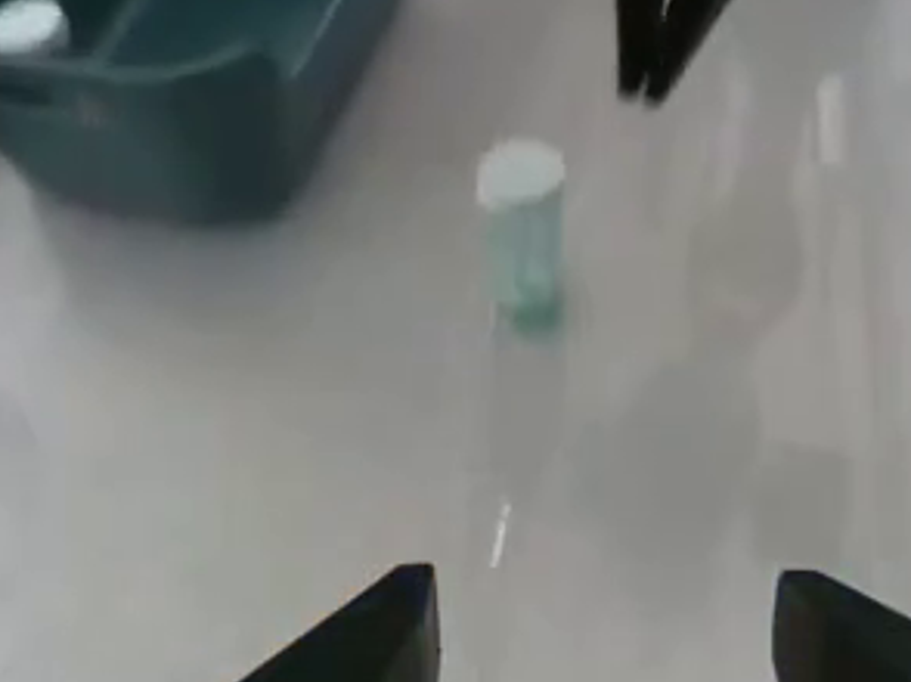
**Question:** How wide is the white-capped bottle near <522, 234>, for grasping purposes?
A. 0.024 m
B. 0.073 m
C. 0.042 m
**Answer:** A. 0.024 m

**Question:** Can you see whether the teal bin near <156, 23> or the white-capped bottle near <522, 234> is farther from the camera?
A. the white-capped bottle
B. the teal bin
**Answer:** B. the teal bin

